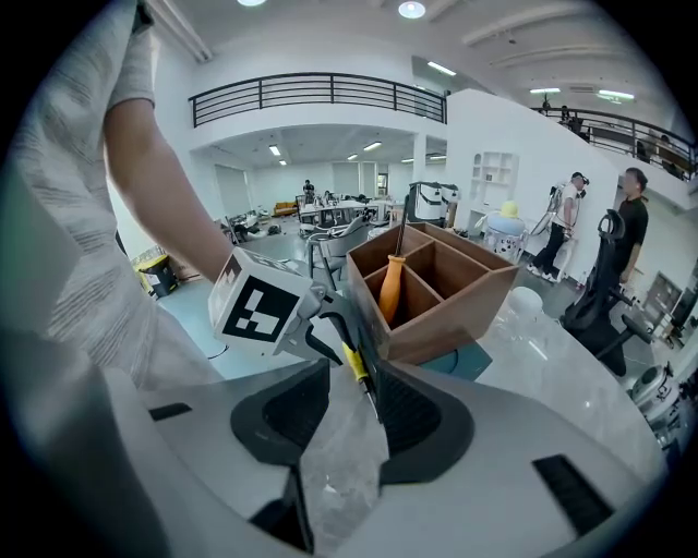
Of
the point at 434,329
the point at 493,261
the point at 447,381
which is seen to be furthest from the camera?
the point at 493,261

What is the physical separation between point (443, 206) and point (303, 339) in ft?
14.00

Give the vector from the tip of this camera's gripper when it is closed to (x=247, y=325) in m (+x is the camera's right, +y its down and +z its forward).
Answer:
(-0.072, -0.020, 0.003)

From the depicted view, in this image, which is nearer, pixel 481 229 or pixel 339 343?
pixel 339 343

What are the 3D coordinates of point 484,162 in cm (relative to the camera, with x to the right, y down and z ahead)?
(279.9, -250.4, 246.3)

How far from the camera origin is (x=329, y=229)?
1220 millimetres

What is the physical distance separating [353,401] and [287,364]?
0.13 meters

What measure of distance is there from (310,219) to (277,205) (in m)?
2.63

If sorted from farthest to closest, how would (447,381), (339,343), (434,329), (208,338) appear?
(208,338) > (339,343) > (434,329) > (447,381)

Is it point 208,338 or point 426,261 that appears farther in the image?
point 208,338

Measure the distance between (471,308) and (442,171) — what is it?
5459 mm

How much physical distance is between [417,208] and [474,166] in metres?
1.70

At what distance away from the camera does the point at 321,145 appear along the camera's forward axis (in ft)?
12.17

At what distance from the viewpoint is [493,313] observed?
16.7 centimetres

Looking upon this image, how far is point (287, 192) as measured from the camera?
504.8 centimetres

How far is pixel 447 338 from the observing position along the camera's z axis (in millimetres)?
161

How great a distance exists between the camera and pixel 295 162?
4641mm

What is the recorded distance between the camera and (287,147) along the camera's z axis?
3547 mm

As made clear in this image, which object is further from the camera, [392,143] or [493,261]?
[392,143]

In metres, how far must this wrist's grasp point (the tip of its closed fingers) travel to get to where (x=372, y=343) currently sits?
0.10

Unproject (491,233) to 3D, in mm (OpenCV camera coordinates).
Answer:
(291, -99, 278)

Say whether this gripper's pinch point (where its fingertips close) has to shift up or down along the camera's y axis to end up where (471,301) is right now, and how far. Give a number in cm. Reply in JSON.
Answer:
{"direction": "up", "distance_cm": 3.4}

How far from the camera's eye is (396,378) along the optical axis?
0.259 ft

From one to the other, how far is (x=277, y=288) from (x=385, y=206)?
4512 millimetres

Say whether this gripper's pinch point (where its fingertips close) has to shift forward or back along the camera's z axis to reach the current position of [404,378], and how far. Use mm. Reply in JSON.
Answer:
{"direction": "back", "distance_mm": 31}

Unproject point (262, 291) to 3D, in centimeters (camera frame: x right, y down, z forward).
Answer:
(-6.2, 0.7, 10.6)

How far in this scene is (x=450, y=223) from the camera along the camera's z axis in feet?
11.38
